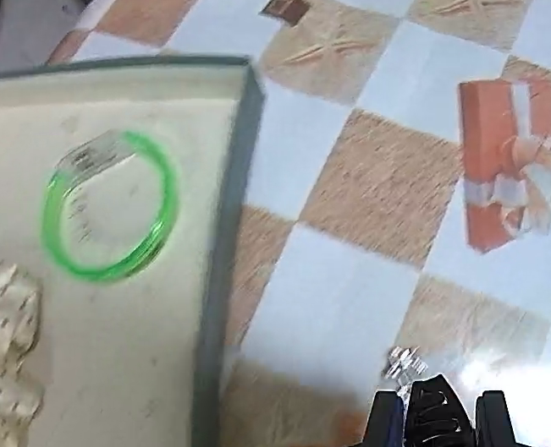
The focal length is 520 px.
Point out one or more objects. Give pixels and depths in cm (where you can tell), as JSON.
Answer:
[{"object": "green bangle", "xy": [112, 202]}, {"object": "grey tray", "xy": [233, 202], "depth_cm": 24.1}]

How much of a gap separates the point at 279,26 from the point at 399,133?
100 mm

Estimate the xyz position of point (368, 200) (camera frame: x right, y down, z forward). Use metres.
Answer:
(0.044, -0.011, 0.243)

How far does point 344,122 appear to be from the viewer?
0.851 feet

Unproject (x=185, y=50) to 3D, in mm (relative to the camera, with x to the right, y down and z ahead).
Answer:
(-58, -101, 295)

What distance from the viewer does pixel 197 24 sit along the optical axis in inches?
11.83

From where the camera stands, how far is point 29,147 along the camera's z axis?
29.4 centimetres

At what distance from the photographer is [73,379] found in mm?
241

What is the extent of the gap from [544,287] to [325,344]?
103 millimetres

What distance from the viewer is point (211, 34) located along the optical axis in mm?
296

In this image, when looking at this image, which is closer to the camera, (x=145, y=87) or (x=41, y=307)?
(x=41, y=307)

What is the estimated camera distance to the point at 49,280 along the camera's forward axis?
0.851ft

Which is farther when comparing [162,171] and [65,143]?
[65,143]

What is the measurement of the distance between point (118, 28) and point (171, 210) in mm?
147

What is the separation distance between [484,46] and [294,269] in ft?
0.520

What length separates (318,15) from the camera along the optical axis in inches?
11.28

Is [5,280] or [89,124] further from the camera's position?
[89,124]

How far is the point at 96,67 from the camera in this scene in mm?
264
